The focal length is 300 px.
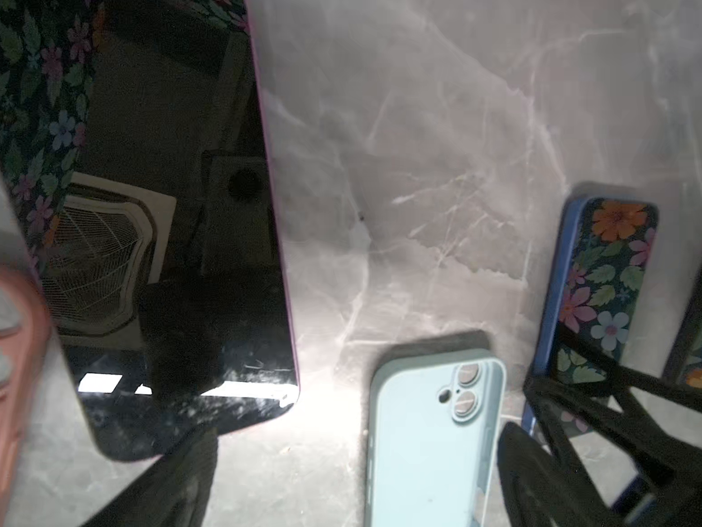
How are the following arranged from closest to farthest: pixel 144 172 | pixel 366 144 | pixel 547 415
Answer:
pixel 144 172, pixel 366 144, pixel 547 415

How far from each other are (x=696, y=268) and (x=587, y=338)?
0.447 ft

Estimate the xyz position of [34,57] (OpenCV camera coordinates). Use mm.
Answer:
(-85, -52, 84)

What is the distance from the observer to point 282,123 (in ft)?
0.367

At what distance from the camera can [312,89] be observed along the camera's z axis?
0.371 feet

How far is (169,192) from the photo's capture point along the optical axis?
9.9 centimetres

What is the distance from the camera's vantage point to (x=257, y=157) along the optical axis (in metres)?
0.106

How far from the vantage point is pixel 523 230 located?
160 millimetres

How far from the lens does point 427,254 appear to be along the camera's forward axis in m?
0.143

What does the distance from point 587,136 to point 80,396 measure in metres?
0.254

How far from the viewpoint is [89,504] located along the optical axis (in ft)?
0.375

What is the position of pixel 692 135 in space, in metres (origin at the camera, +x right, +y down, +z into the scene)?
(0.226, -0.079, 0.193)

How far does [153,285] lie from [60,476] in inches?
2.97

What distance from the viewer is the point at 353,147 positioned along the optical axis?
4.80 inches

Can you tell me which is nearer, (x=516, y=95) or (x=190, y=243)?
(x=190, y=243)

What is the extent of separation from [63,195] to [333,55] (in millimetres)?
97

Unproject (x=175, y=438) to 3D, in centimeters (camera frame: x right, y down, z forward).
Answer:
(-6.7, 6.3, 11.6)

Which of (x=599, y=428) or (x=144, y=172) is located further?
(x=599, y=428)

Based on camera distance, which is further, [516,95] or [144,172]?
[516,95]

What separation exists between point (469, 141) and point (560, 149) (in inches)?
2.38

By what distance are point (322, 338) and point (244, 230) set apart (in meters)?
0.055

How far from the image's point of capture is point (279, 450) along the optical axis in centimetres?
13.7

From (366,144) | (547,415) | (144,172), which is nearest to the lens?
(144,172)
